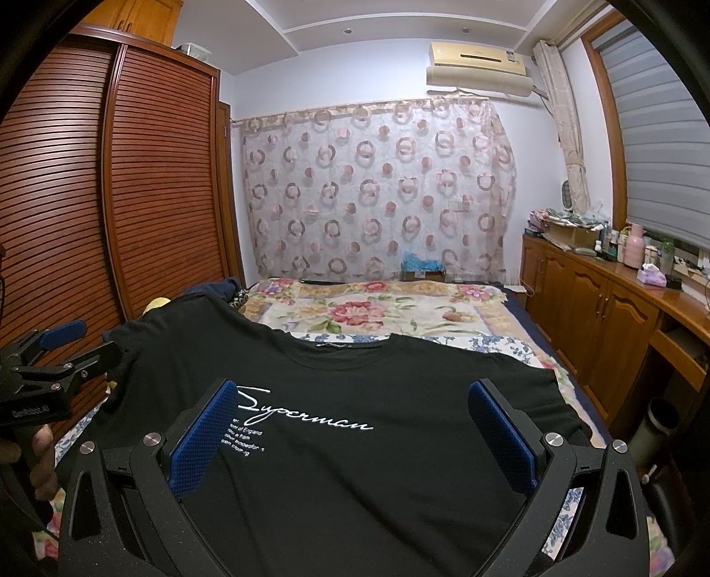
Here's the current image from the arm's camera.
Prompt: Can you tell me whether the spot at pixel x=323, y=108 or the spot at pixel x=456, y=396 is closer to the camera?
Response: The nearer to the camera, of the spot at pixel x=323, y=108 and the spot at pixel x=456, y=396, is the spot at pixel x=456, y=396.

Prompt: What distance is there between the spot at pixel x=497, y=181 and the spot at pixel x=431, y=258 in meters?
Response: The spot at pixel x=431, y=258 lies at a distance from the spot at pixel x=497, y=181 of about 0.82 m.

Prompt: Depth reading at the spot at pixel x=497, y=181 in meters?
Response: The depth of the spot at pixel x=497, y=181 is 1.73 m.

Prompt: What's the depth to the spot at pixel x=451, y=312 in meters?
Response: The spot at pixel x=451, y=312 sits 1.17 m from the camera.

